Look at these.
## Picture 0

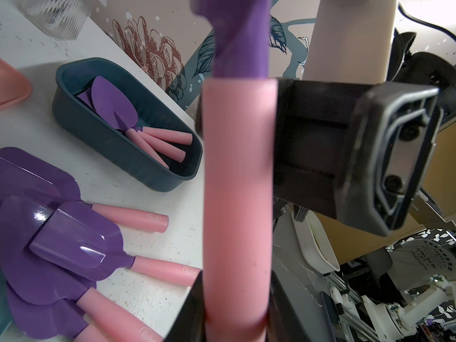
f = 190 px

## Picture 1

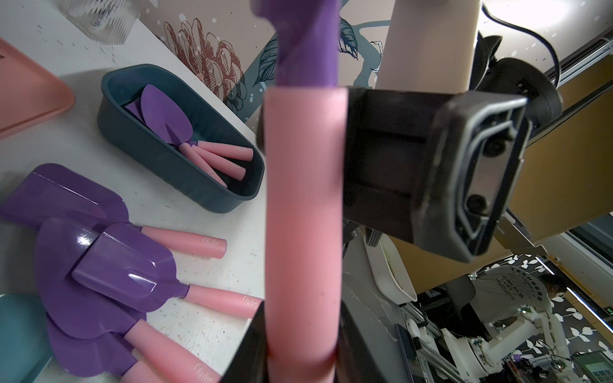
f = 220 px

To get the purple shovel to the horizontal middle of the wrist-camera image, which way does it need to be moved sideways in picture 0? right
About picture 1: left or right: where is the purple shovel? left
